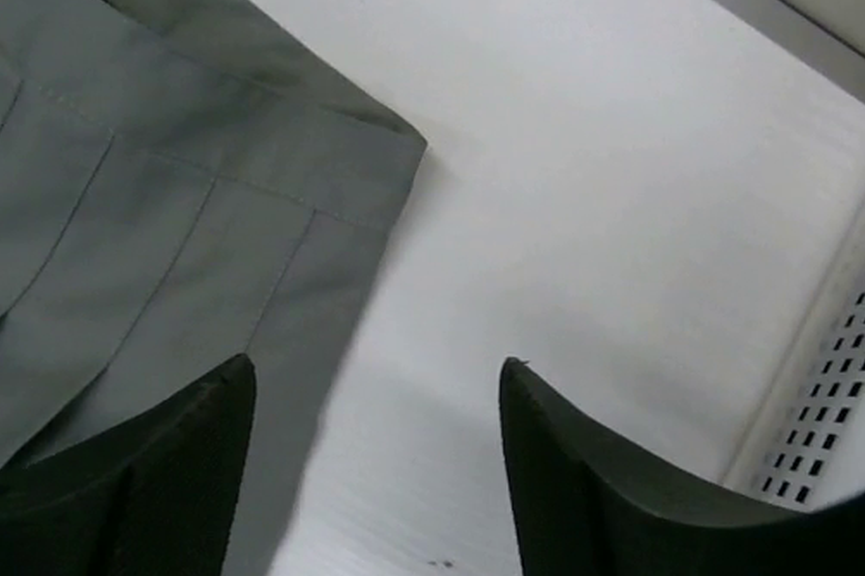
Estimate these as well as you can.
Input: Seen from the camera, would moving leftward make the gripper's sideways miss of the grey skirt @ x=107, y=187 worse?
[a] yes [b] no
Output: b
Input: If the grey skirt @ x=107, y=187 were pushed farther away from the gripper in the camera view, which side of the gripper would it end up on, left or right?
[a] left [b] right
Output: a
Input: Sliding the camera sideways to get the white basket @ x=817, y=444 out of the shot quickest, which way should it move, right or left?
[a] left [b] right
Output: a
Input: With x growing to the right, is centre_x minus the white basket @ x=817, y=444's x less than zero?
[a] no [b] yes
Output: b
